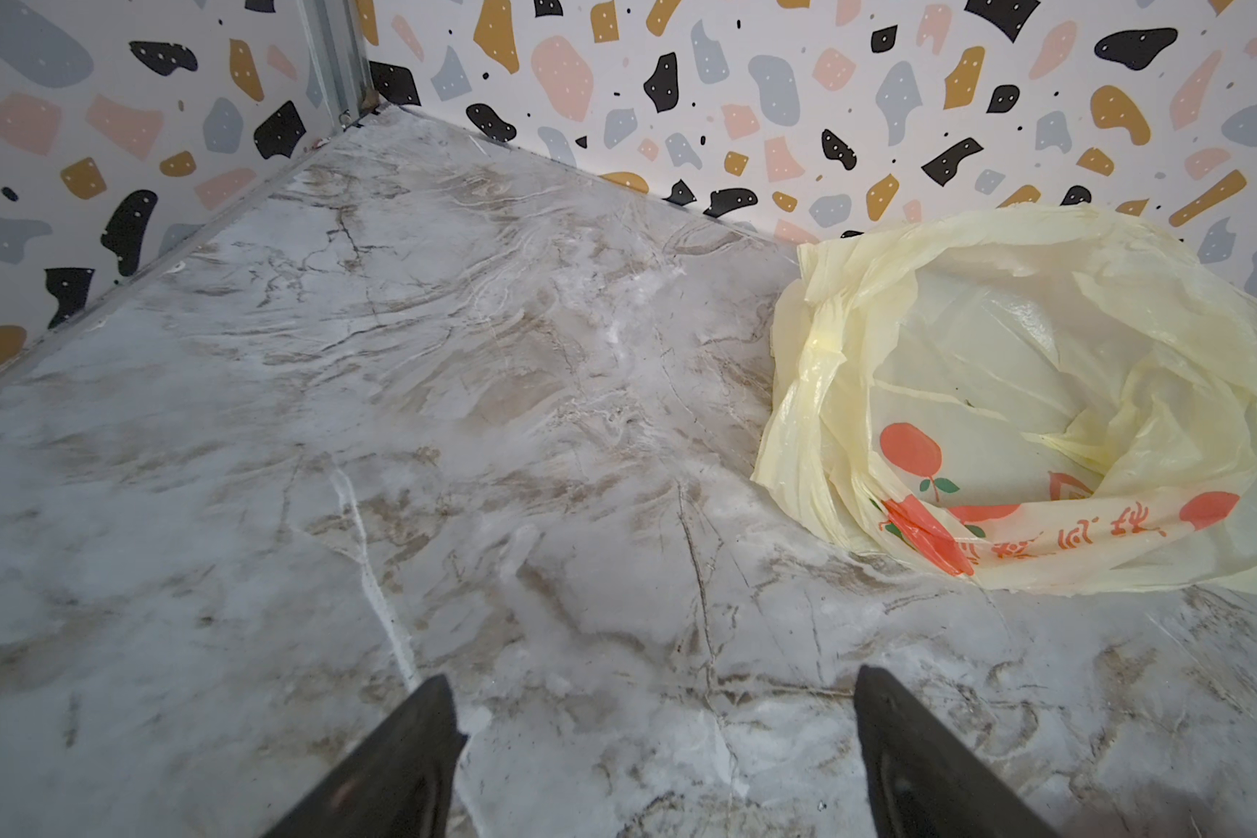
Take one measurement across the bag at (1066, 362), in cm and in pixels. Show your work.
Actual span ≈ 22.9 cm
Endpoints: (1049, 591), (1078, 206)
Span in the image = √((1078 − 1049)² + (591 − 206)²) = 386 px
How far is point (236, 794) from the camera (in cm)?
16.9
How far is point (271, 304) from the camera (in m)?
0.288
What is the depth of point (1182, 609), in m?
0.326
